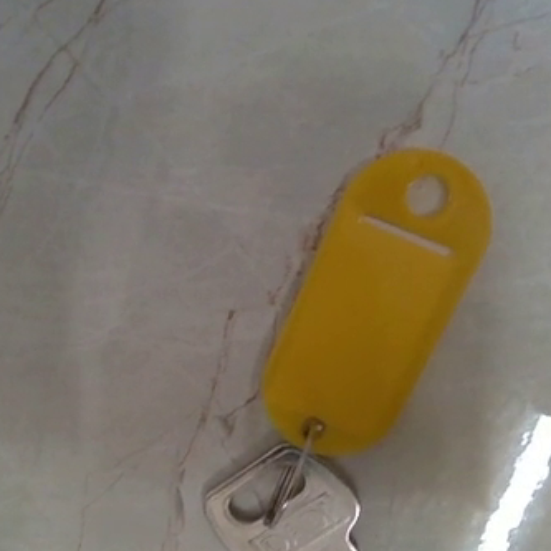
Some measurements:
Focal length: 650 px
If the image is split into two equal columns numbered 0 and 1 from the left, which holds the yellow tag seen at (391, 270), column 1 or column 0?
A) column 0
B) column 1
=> B)
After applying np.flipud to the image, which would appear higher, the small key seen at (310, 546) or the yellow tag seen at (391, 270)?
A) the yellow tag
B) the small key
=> B)
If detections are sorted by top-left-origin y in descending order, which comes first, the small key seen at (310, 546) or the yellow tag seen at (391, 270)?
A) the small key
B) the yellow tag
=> A)
